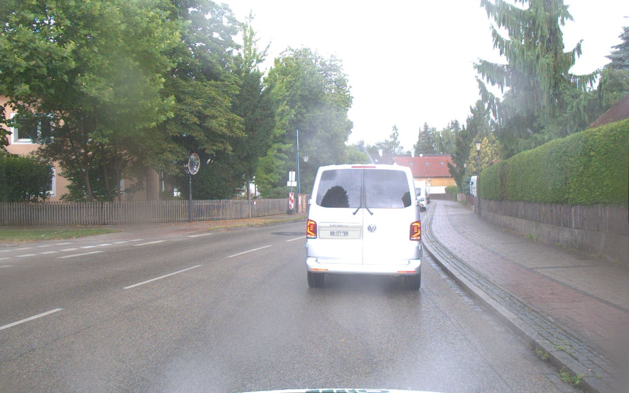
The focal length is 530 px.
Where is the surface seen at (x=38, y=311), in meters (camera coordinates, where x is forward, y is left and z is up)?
(6.80, 3.61, -1.45)

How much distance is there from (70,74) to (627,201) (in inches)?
623

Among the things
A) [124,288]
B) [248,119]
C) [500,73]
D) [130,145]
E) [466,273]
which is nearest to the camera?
[124,288]

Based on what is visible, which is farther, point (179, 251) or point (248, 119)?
point (248, 119)

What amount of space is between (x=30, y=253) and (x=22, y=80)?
4635mm

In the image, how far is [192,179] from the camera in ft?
86.4

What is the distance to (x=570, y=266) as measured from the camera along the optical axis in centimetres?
975

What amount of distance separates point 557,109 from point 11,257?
18.7m

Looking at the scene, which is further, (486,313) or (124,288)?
(124,288)

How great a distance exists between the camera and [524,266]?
10.1m

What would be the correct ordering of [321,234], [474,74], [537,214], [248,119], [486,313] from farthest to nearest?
[248,119]
[474,74]
[537,214]
[321,234]
[486,313]

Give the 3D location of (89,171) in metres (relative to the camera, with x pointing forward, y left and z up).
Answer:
(24.31, 10.55, 0.97)

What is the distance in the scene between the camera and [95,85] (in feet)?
52.1

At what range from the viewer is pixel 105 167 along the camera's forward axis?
2398 cm

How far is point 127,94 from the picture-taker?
54.4 feet

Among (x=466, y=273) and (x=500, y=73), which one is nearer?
(x=466, y=273)

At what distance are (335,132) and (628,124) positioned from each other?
35647 millimetres

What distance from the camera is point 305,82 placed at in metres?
47.3

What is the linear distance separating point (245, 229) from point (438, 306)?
15.4 metres

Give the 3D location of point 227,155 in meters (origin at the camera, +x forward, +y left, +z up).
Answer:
(26.73, 4.65, 1.84)

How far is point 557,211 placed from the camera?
1382 cm

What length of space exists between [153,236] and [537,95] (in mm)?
15184

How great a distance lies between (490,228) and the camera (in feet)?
67.5
